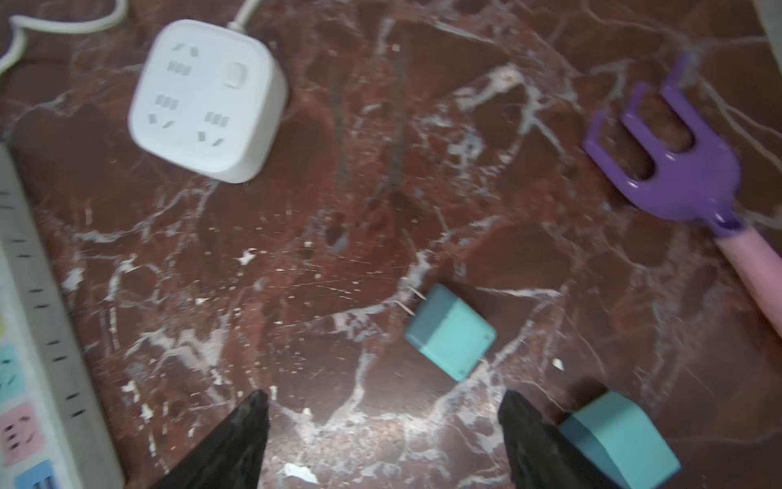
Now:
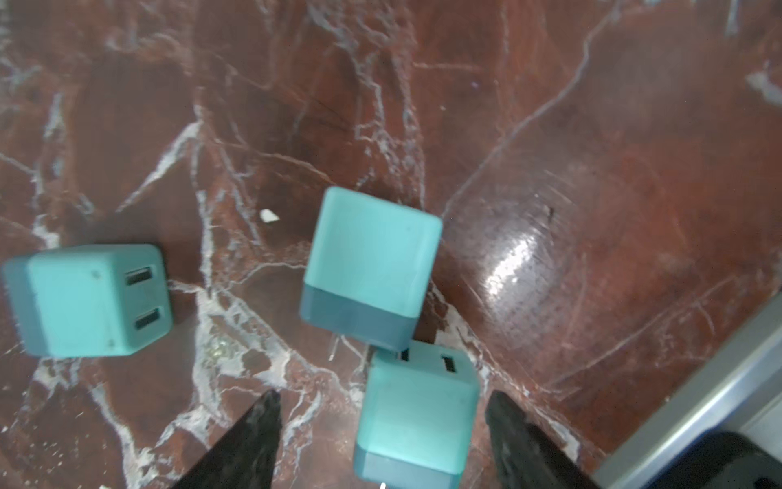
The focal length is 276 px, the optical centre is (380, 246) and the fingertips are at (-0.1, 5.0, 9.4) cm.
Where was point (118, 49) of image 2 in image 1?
[546, 230]
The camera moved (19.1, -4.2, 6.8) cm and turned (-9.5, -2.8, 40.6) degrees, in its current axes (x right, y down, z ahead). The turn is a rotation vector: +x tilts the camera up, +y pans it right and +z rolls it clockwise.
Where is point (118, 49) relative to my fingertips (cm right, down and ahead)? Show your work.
Same point in image 1: (546, 230)
Lens distortion: small
Without the rotation = (546, 230) rotated by (9.5, 2.8, -40.6) degrees = (502, 66)
Disparity in x = 502 − 118 = 384 px
Pixels from centre = 502 − 380 = 122 px
Depth = (focal length × move right − pixels from centre × move ahead) / disparity = (276 × 19.1 − 122 × 6.8) / 384 = (5271.6 − 829.6) / 384 = 4442 / 384 = 11.6 cm
Right of the camera ≈ -11.0 cm
Down from the camera ≈ -7.8 cm
Offset = (right, down, depth) − fingertips = (-11.0, -7.8, 11.6) − (-0.1, 5.0, 9.4) = (-10.9, -12.8, 2.2) cm
If I closed now, would that point be between the fingertips? no
